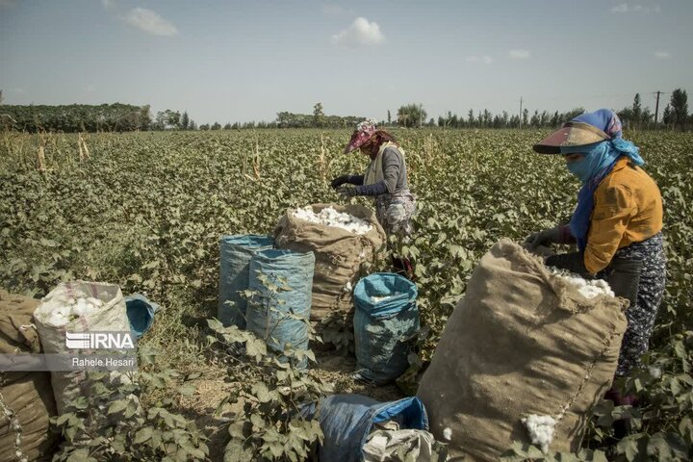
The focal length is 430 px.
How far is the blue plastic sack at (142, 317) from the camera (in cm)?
326.4
